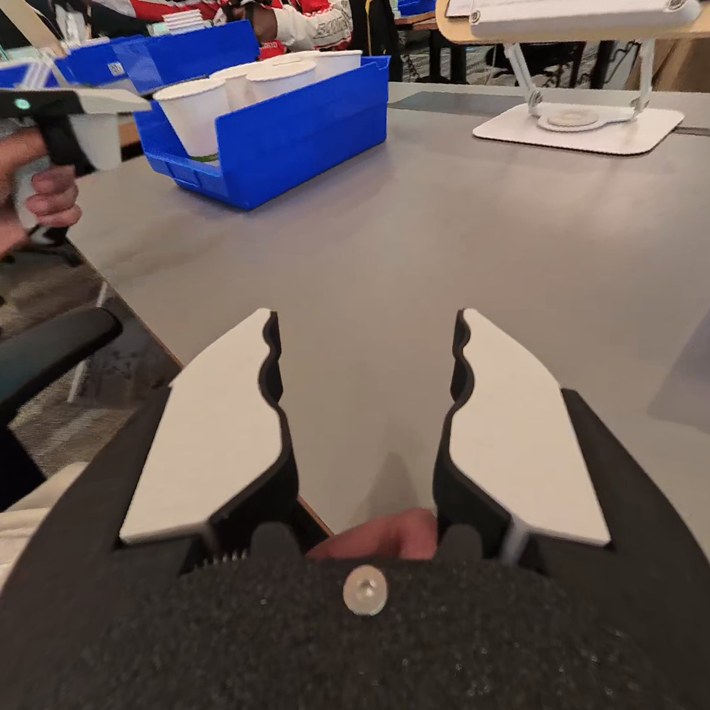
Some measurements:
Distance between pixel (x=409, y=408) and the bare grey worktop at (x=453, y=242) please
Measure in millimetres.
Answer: About 183 millimetres.
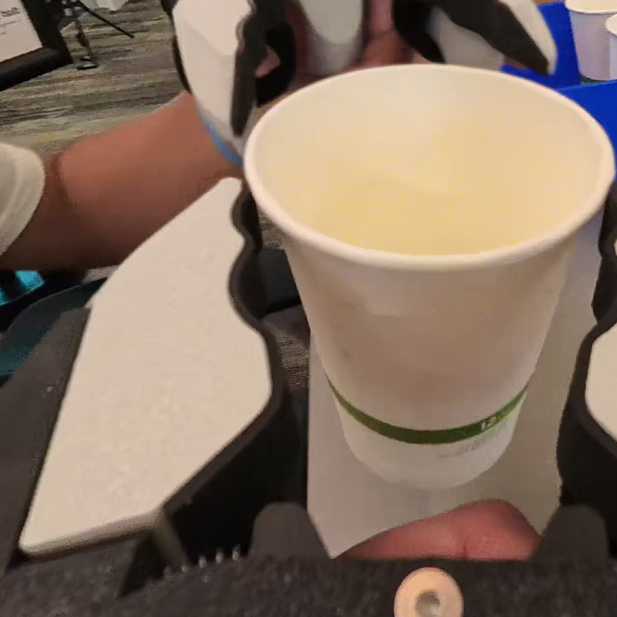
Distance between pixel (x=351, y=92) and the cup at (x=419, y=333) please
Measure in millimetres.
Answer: About 80 millimetres.
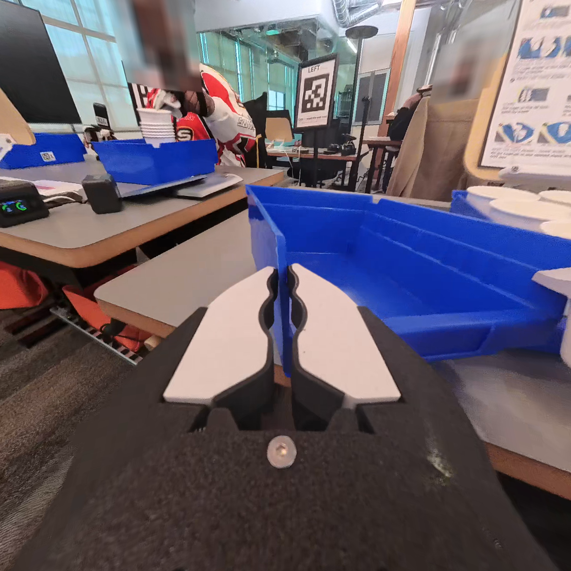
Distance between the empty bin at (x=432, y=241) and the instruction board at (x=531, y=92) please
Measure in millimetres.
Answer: About 429 millimetres.
